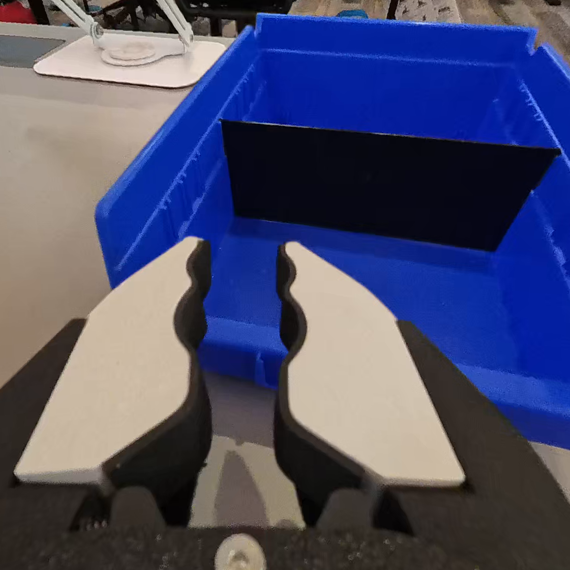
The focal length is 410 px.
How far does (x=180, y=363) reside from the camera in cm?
7.9

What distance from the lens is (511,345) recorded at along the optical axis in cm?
24.3

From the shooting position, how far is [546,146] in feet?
0.84

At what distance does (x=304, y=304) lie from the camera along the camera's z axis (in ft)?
0.33

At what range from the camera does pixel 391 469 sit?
0.217 feet

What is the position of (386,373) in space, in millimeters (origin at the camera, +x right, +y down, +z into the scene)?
(19, 17, 83)

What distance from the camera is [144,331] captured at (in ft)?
0.28

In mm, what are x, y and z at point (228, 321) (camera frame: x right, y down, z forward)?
(-26, 16, 180)

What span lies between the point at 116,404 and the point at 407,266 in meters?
0.24

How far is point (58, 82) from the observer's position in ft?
1.56

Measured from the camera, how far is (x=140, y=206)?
17.5 cm

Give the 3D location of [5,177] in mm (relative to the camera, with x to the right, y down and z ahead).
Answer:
(-246, -94, 335)

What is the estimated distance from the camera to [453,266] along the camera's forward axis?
0.937 feet

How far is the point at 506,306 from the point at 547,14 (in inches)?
156.91

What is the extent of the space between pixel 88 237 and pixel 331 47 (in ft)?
0.82
